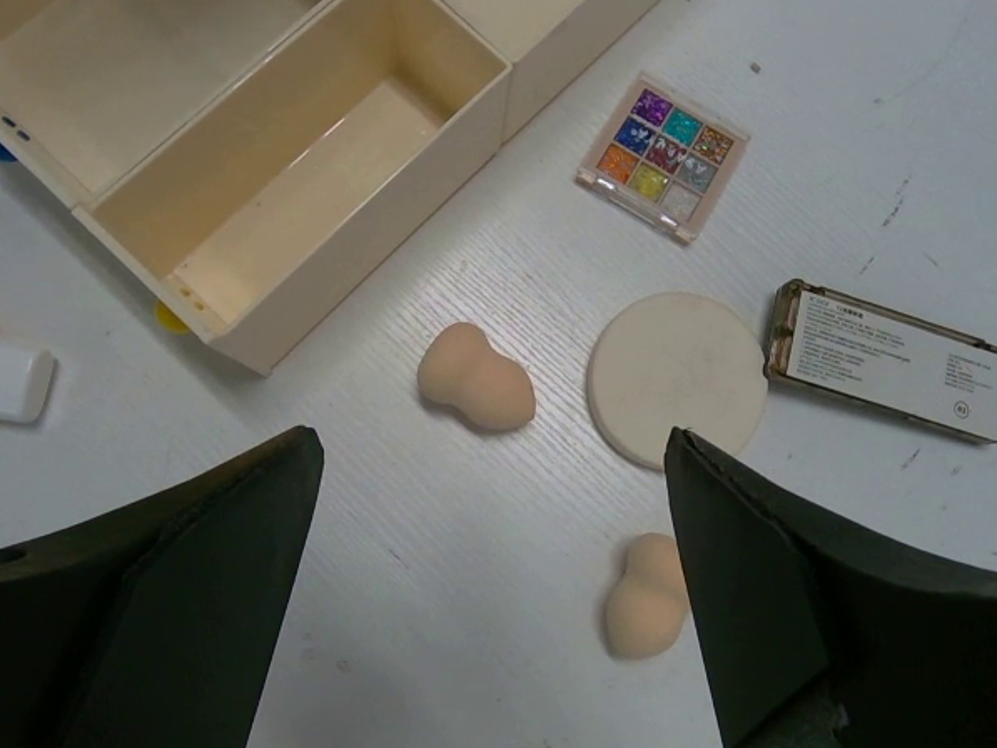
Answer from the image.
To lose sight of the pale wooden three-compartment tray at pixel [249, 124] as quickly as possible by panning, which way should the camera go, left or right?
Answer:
Right.
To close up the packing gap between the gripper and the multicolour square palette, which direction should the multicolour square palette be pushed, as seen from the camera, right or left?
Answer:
Left.
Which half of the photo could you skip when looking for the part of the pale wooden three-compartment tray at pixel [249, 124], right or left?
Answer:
Right.
